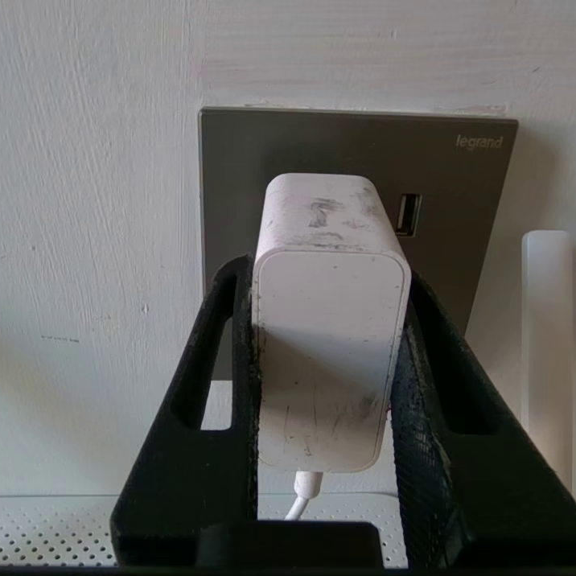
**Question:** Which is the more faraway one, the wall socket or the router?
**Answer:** the router

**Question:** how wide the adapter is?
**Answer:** around 0.029 m

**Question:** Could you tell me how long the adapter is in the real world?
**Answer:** around 0.070 m

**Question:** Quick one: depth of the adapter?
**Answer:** around 0.103 m

